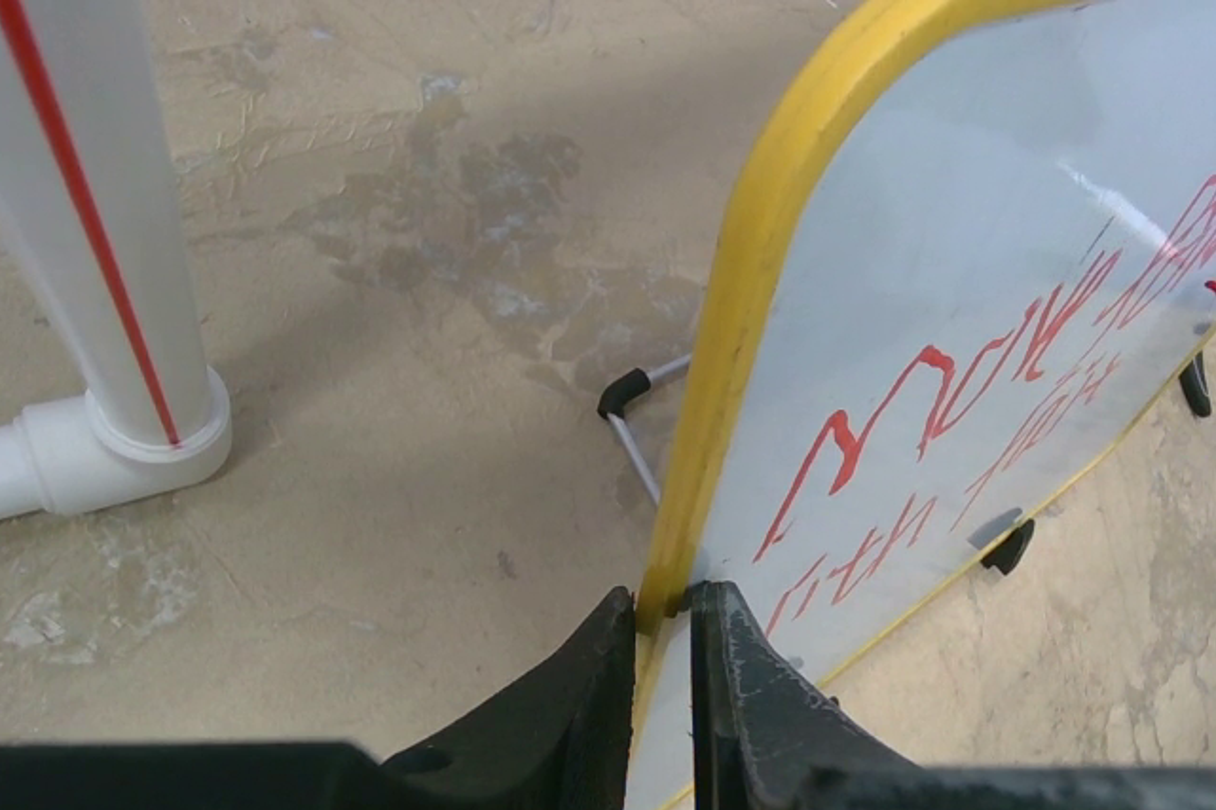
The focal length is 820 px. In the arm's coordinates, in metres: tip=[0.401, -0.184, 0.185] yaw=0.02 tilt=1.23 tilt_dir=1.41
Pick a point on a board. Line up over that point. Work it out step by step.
Board: at (1029, 162)
Where the gripper would land: (676, 595)
Gap right in the image ≈ 0.017 m
Gap up in the image ≈ 0.047 m
Image right, in the arm's axes = (cos(yaw), sin(yaw)) = (cos(0.02), sin(0.02)) = (1.000, 0.020)
Image up, in the arm's axes = (-sin(yaw), cos(yaw)) = (-0.020, 1.000)
Move = gap right * image right + gap up * image up = 0.017 * (1.000, 0.020) + 0.047 * (-0.020, 1.000) = (0.016, 0.047) m
Target = tip + move = (0.401, -0.184) + (0.016, 0.047) = (0.417, -0.137) m
Length of the move = sqrt(0.016^2 + 0.047^2) = 0.050 m
Lined up before moving (within 0.02 m)? 0.050 >= 0.02, so no
